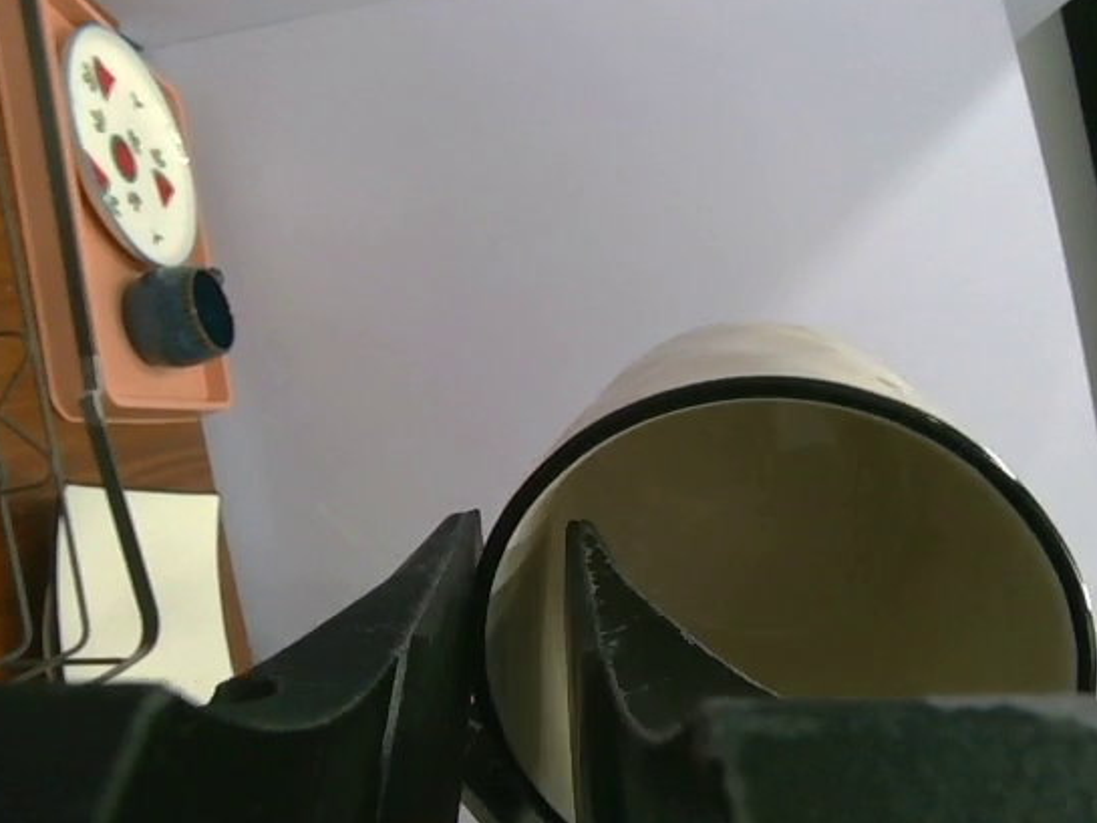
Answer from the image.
If the image centre were the origin and the x-axis pointed left, would the mug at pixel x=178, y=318's x value be positive or negative?
A: negative
B: positive
B

If the hand sits mid-frame, which side of it, right or left, has less room to spare because of the mug?
A: right
B: left
B

